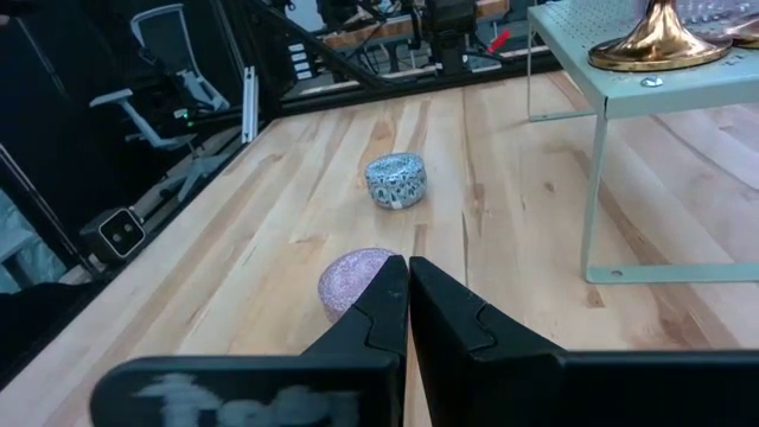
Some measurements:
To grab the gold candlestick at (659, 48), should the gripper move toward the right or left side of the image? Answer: right
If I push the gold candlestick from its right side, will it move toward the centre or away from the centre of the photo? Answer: toward the centre
